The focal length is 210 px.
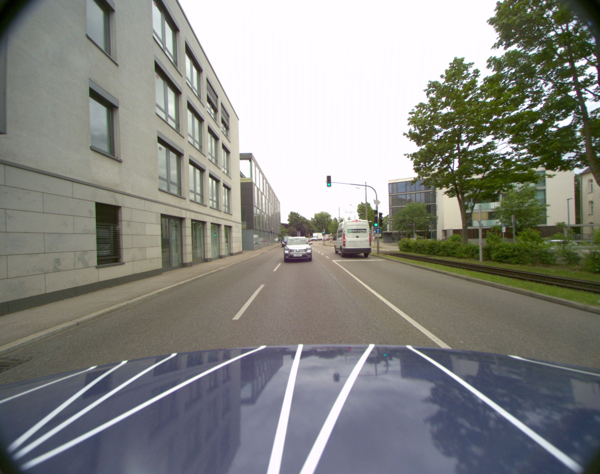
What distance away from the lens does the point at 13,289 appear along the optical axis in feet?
15.2

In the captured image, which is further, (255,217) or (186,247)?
(255,217)

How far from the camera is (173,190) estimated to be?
1105 centimetres

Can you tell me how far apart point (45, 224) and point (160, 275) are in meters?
4.64

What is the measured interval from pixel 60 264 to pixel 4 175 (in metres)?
2.28

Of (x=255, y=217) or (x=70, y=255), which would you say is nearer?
(x=70, y=255)

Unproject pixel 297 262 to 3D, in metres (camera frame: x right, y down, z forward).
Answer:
(-0.22, 1.56, 14.11)

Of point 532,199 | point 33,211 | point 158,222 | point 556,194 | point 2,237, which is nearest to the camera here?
point 2,237

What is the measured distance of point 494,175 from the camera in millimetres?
12771

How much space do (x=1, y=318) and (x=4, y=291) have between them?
0.54 metres

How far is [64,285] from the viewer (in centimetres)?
566

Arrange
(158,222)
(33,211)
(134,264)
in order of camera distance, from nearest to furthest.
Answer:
(33,211) < (134,264) < (158,222)

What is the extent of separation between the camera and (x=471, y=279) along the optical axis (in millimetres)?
7618

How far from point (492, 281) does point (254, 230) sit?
84.5 ft

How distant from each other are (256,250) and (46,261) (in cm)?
2442

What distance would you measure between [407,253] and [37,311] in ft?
72.0

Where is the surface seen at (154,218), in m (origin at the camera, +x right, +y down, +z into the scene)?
(-6.41, -0.93, 9.19)

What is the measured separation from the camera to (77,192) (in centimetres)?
605

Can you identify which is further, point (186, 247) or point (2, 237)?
point (186, 247)

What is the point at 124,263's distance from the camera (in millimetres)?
7586

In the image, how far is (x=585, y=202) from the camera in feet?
114

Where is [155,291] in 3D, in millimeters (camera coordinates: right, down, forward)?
(-4801, 1722, 6924)

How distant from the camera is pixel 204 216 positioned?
13963 millimetres
